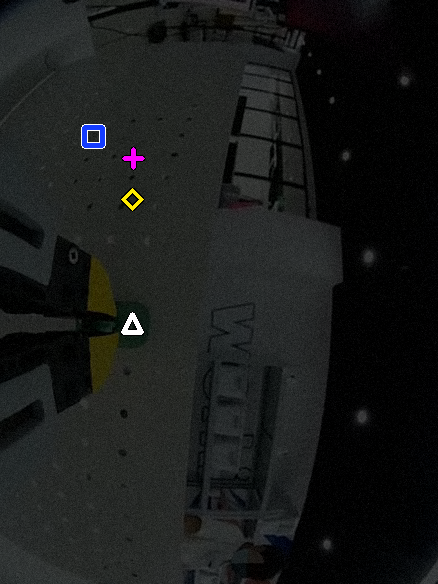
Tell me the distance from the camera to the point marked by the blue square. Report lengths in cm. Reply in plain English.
Approximately 17.1 centimeters.
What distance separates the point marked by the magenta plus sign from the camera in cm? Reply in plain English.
About 16.3 centimeters.
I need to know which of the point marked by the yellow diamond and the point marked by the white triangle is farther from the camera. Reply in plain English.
The point marked by the yellow diamond is further away.
